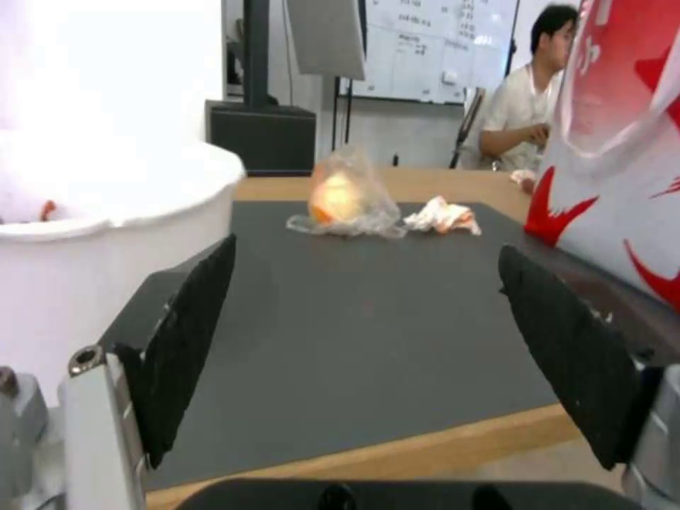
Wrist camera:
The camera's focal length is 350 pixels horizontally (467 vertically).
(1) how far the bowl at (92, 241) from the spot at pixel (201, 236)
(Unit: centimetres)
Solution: The actual distance between the bowl at (92, 241) and the spot at pixel (201, 236) is close to 6 centimetres.
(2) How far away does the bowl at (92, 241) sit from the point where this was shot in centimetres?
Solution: The depth of the bowl at (92, 241) is 16 centimetres.
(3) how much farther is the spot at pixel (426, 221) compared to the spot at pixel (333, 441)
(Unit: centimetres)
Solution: The front-to-back separation from the spot at pixel (333, 441) back to the spot at pixel (426, 221) is 29 centimetres.
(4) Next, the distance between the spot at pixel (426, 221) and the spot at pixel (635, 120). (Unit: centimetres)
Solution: Taking depth into account, the spot at pixel (426, 221) and the spot at pixel (635, 120) are 24 centimetres apart.
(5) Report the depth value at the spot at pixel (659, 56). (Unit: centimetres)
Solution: The spot at pixel (659, 56) appears at a camera distance of 33 centimetres.
